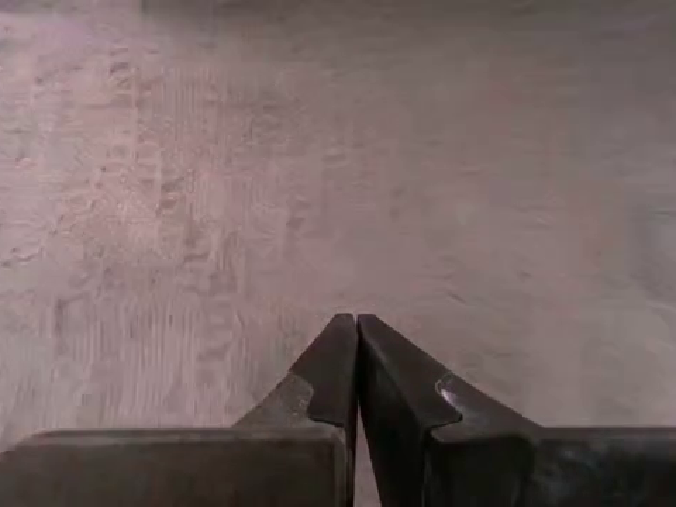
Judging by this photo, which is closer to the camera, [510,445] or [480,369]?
[510,445]

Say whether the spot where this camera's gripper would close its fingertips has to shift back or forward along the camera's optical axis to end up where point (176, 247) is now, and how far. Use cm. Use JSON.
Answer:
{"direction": "forward", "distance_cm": 2.7}

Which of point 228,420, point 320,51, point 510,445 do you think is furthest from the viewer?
point 320,51

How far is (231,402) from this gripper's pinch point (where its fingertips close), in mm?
40

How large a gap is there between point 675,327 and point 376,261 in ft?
0.276

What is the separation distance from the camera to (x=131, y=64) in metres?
0.160

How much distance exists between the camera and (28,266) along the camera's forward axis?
134 millimetres

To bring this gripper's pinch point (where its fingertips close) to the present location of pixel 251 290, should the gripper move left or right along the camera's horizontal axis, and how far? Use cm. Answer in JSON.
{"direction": "left", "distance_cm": 2.9}

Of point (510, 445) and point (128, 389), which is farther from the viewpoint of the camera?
point (128, 389)

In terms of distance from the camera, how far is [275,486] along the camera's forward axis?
0.036 metres

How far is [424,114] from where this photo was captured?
15.9 cm

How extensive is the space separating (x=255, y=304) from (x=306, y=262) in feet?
0.064

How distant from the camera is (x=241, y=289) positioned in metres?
0.133

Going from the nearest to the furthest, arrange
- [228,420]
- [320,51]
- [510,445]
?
[510,445] < [228,420] < [320,51]

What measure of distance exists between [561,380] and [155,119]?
0.495 ft

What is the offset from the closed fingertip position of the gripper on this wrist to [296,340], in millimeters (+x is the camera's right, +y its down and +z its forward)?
(-16, 4, 18)

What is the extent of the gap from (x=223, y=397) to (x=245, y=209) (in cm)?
5.7

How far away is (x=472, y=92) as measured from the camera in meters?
0.164

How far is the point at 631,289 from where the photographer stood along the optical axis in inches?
5.50

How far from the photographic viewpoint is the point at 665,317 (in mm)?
132

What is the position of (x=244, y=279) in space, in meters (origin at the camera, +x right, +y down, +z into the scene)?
(-0.028, 0.008, 0.134)

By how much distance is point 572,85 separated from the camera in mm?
165

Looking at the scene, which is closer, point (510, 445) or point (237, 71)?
point (510, 445)

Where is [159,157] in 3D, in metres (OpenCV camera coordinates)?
(-0.059, -0.032, 0.148)

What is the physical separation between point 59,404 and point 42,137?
0.089 meters

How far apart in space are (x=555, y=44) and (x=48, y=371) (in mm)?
201

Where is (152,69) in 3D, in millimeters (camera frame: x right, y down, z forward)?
(-66, -66, 159)
